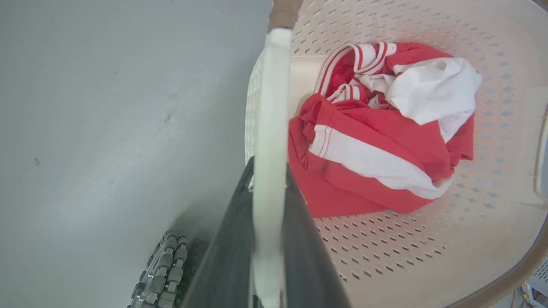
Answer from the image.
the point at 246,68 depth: 40.6 cm
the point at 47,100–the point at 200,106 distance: 26.6 cm
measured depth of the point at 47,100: 35.4 cm
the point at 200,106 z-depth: 40.4 cm
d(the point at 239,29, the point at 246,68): 7.2 cm
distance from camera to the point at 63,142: 36.8 cm
